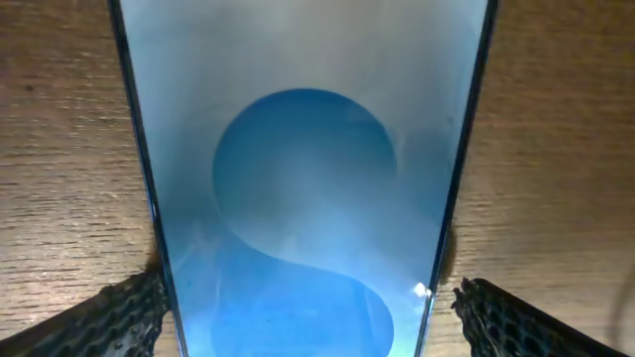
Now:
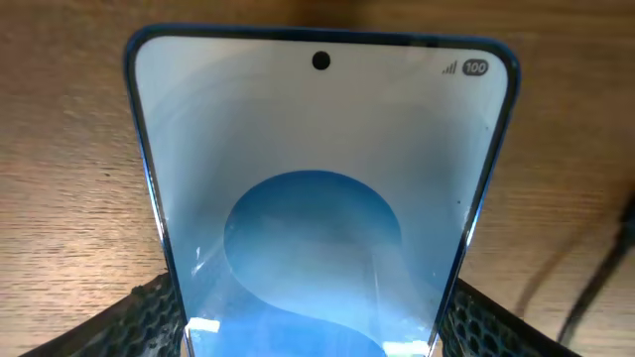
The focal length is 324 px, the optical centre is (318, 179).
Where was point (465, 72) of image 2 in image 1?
out of view
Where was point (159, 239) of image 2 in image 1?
[120, 196]
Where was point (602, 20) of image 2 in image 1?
out of view
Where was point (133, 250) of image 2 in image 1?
[82, 216]
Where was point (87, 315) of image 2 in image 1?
[22, 322]
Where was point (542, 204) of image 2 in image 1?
out of view
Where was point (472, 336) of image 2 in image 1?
on the gripper
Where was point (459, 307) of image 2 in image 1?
on the gripper
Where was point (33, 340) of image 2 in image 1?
out of view
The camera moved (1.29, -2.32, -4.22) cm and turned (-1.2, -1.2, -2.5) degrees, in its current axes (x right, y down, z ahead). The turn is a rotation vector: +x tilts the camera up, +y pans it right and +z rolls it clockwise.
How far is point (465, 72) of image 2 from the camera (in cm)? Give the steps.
Match in image 1: out of view, so can't triangulate
Depth by eye ≈ 5.8 cm
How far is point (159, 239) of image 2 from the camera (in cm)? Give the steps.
Match in image 1: (120, 196)
Lens distortion: small
Corrected for the turn = (120, 196) rotated by (1.2, 1.2, 2.5) degrees = (129, 181)
Parallax in y = 181 - 239 = -58 px
Pixels from centre = 181 - 179 = 2 px
Depth = (focal length * move down - pixels from centre * move ahead) / parallax = (324 * (-2.32) - 2 * (-4.22)) / (-58) = (-751.68 - (-8.44)) / (-58) = -743.24 / (-58) = 12.8 cm
